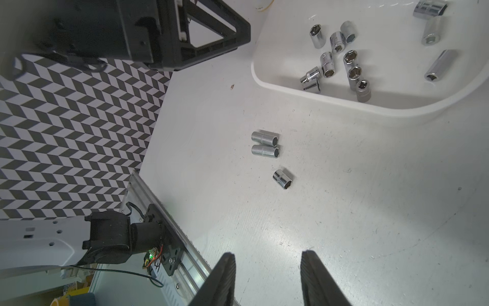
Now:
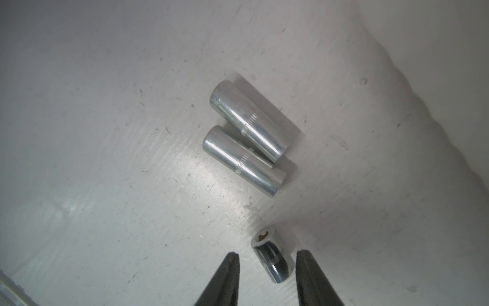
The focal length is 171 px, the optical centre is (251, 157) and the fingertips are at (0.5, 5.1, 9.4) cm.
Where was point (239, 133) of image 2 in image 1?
[261, 143]
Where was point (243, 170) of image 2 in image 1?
[264, 153]
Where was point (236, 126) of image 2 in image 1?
[260, 141]
